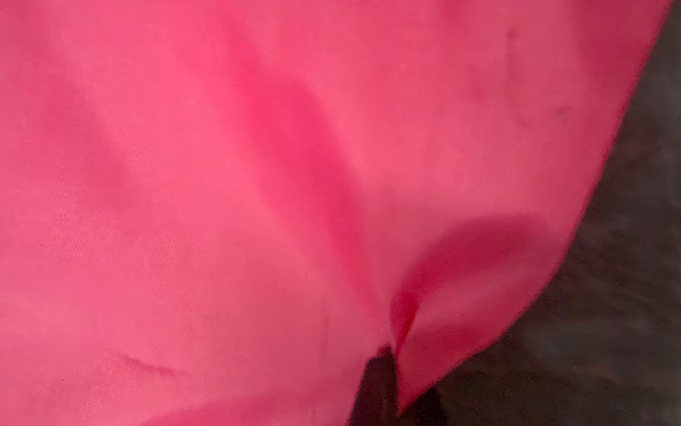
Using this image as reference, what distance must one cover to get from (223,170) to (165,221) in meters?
0.02

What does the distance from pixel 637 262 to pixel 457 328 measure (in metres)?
0.04

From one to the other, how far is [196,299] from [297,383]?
30 mm

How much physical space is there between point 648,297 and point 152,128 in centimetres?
11.3

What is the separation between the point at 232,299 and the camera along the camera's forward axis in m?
0.11

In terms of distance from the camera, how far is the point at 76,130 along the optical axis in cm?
10.6

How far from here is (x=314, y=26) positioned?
0.09 metres

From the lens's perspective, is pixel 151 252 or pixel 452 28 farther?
pixel 151 252

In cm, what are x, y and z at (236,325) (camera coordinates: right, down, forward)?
(-2.3, 2.3, 11.0)

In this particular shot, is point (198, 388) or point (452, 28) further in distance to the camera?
point (198, 388)

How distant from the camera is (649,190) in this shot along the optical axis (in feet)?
0.28

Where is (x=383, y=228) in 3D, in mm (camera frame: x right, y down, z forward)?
(10, 3, 97)

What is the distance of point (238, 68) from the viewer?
0.300 ft

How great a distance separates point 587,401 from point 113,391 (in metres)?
0.11

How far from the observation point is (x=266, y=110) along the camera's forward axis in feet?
0.30

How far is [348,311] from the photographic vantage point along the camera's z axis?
0.10m

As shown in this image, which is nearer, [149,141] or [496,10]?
[496,10]

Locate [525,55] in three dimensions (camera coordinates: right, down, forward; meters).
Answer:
(0.038, -0.030, 0.083)

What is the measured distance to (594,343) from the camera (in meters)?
0.10

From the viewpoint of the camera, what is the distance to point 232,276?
107 mm

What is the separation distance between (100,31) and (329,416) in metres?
0.10
